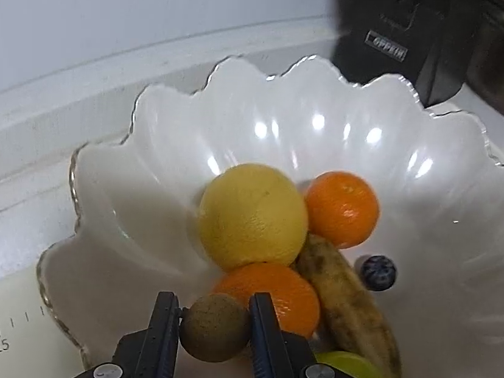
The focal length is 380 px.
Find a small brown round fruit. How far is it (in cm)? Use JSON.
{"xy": [216, 327], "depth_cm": 10.7}
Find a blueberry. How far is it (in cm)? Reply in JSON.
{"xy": [377, 271], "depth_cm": 19.0}
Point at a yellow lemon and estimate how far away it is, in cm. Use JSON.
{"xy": [252, 217], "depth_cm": 16.7}
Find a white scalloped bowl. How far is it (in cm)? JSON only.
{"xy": [449, 136], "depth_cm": 22.3}
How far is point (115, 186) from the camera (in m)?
0.18
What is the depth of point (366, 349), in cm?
14.9
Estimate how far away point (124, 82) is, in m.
0.26
